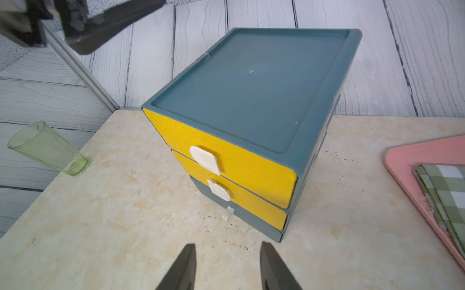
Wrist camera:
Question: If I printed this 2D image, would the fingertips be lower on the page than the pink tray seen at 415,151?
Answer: Yes.

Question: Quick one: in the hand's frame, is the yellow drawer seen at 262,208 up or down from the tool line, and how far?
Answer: 2.2 inches down.

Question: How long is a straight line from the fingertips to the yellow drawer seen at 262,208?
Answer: ~4.3 inches.

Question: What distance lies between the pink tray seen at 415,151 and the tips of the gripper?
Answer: ~17.3 inches.

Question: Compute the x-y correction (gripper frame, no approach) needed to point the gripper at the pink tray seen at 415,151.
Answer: 14.5 inches right and 2.1 inches down.

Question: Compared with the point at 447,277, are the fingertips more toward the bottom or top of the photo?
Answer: Top.

